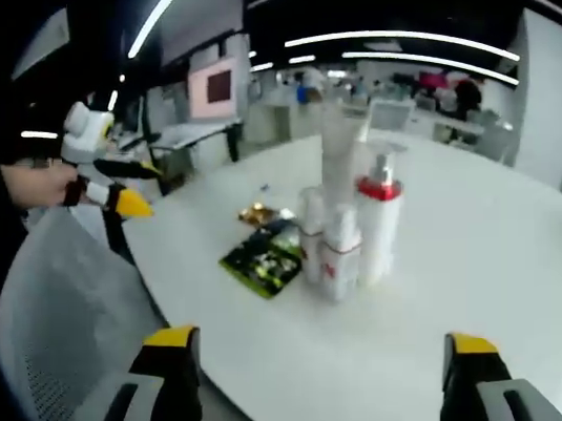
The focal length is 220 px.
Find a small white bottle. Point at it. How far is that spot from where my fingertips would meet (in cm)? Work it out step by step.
Where the fingertips would meet: at (333, 321), depth ≈ 12.8 cm
Small white bottle: at (341, 238), depth ≈ 19.5 cm
Ahead = object depth - fingertip depth = 19.5 - 12.8 = 6.7 cm
Right of the fingertips ≈ 1.3 cm
Down from the fingertips ≈ -4.8 cm
Total distance = √(ahead² + right² + down²) = √(6.7² + 1.3² + (-4.8)²) = 8.3 cm
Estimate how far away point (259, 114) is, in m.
3.19
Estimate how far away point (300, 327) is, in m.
0.22
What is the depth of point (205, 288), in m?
0.27
